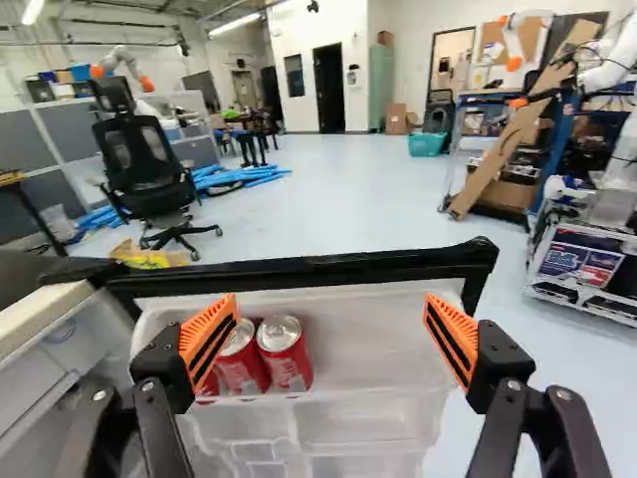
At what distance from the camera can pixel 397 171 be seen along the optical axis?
3286 millimetres

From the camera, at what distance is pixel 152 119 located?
147.2 cm

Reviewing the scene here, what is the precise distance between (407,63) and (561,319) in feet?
20.273

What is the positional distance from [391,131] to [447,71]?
5.092 ft

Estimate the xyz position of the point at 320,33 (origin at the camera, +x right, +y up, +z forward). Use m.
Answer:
(-0.173, 4.992, 5.497)

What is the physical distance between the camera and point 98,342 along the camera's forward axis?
1.192 ft

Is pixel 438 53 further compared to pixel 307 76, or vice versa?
pixel 307 76

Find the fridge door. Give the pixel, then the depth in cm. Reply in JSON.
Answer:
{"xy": [300, 272], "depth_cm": 27.3}

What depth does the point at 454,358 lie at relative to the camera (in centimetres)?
13.6

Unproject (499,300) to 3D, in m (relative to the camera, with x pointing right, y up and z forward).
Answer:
(0.901, -0.280, 1.248)

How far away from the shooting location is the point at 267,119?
16.984 ft

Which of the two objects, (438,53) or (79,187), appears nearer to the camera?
(79,187)

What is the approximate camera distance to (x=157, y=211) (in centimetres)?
173.6

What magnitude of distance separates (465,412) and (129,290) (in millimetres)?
1048

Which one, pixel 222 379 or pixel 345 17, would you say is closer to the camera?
pixel 222 379

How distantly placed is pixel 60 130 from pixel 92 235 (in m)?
1.022

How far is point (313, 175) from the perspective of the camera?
135.35 inches

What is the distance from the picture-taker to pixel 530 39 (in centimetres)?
320.0
